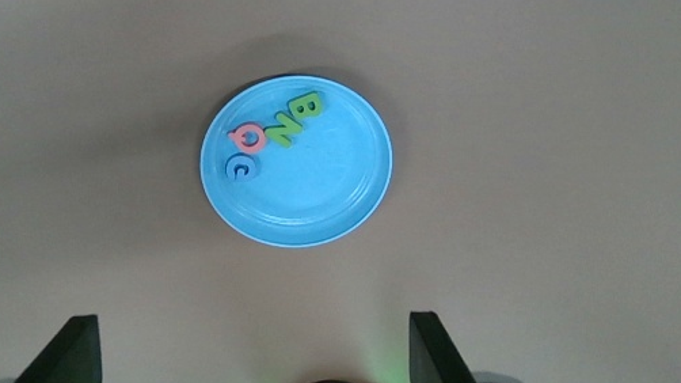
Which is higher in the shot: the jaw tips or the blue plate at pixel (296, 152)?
The blue plate at pixel (296, 152)

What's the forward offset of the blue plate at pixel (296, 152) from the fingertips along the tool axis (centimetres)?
39.4 centimetres

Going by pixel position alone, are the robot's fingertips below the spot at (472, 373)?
No

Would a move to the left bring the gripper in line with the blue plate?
No

